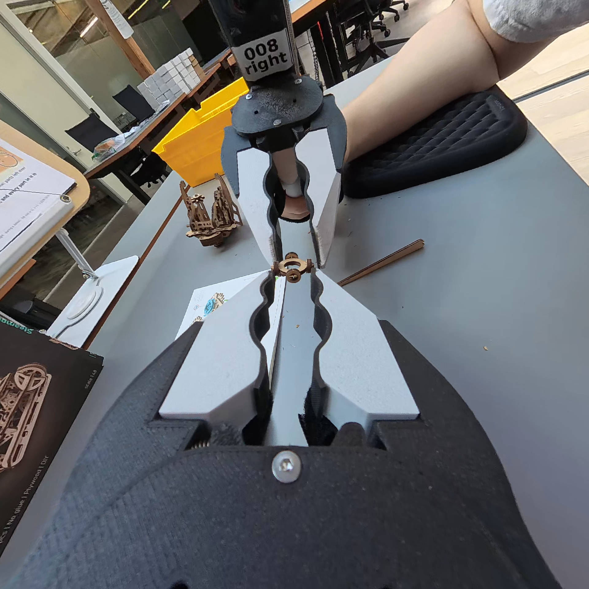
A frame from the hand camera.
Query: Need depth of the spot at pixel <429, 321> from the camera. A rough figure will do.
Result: 7 in
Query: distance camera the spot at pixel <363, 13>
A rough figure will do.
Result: 87 in
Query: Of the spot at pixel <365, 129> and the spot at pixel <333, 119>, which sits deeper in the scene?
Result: The spot at pixel <365, 129>
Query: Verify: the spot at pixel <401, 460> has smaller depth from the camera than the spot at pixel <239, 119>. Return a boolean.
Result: True
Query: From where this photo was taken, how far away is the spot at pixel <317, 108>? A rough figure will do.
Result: 7 in
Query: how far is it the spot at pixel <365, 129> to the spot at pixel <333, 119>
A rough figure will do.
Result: 5 in
